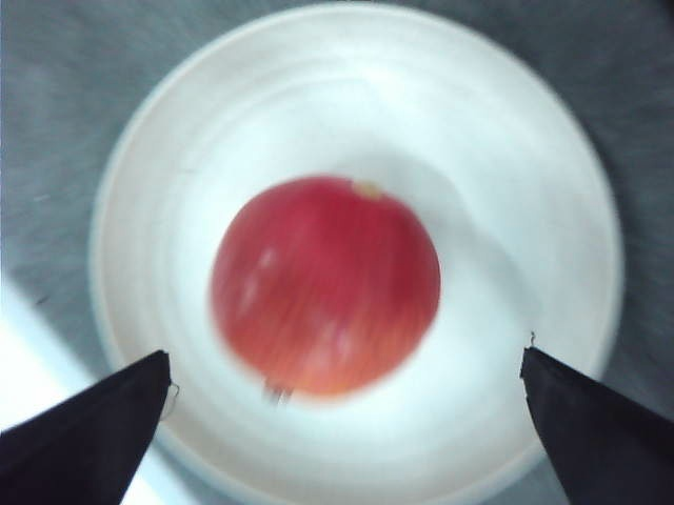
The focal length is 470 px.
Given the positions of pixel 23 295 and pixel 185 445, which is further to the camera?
pixel 23 295

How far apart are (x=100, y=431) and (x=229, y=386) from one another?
12.7 centimetres

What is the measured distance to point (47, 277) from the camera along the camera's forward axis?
0.716ft

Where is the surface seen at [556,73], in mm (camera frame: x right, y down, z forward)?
(79, -67, 180)

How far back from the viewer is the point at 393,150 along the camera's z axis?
0.190m

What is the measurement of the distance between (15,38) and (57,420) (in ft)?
0.621

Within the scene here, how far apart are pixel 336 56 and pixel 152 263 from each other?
111mm

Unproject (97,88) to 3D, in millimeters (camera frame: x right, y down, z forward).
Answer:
(-104, -68, 200)

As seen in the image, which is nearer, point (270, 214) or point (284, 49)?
point (270, 214)

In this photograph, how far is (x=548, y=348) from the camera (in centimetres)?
18.7

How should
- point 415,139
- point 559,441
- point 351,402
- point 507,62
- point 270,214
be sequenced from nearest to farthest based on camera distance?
point 559,441 → point 270,214 → point 507,62 → point 415,139 → point 351,402

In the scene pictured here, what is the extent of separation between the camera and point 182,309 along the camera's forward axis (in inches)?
8.05

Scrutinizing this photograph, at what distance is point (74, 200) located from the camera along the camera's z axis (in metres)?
0.210

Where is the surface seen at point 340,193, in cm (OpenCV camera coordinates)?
(-0.2, -1.7, 13.9)

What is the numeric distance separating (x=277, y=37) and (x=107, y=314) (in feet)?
0.422

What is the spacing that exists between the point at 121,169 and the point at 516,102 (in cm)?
14.6

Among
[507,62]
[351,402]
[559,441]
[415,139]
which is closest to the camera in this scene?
[559,441]

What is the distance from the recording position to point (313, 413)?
0.686ft

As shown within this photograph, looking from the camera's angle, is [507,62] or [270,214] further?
[507,62]

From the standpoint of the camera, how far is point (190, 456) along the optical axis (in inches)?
7.85

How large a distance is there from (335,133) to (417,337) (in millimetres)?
91

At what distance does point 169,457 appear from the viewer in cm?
22.1

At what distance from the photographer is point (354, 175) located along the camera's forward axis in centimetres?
19.5
